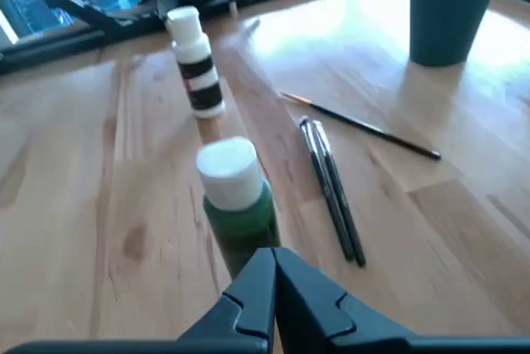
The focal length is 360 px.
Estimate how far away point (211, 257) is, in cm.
24.4
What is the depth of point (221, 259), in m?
0.241
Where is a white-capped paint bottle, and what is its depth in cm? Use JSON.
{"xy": [189, 44], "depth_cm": 31.4}
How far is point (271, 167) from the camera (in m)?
0.297
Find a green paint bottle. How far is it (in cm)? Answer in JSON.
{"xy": [239, 200], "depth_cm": 15.8}
